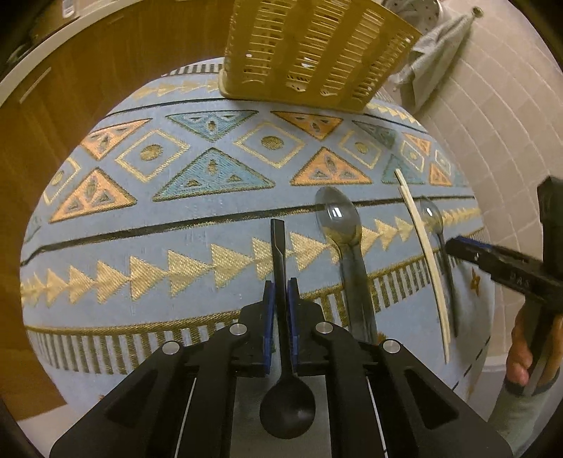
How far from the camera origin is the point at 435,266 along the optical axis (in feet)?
0.60

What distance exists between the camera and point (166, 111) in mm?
161

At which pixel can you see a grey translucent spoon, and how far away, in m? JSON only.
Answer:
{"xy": [340, 220], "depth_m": 0.162}

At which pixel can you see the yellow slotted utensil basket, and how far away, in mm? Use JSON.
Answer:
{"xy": [317, 53], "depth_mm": 149}

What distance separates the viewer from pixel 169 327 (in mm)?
108

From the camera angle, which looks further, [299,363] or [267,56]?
[267,56]

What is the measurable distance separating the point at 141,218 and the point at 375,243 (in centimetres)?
18.2

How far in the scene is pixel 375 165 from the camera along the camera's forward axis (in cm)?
21.0

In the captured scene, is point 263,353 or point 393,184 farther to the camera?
point 393,184

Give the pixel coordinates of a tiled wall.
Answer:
[493, 123]

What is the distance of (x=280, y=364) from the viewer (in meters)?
0.11

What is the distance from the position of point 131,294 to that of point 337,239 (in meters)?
0.15

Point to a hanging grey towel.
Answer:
[433, 53]

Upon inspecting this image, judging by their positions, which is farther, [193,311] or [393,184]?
[393,184]

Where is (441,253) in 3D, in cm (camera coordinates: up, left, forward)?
(-2.3, -18.3, 19.8)

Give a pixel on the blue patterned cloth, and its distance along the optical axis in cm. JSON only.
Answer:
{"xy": [176, 226], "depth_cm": 13.1}

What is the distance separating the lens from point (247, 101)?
19.2 centimetres

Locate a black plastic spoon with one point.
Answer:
[287, 409]

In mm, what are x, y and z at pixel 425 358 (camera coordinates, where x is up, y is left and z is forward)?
(-119, -138, 147)

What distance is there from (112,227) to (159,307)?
2.58 inches

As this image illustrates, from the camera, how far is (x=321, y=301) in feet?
0.46

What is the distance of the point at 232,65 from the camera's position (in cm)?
15.4

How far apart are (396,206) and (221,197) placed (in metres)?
0.17
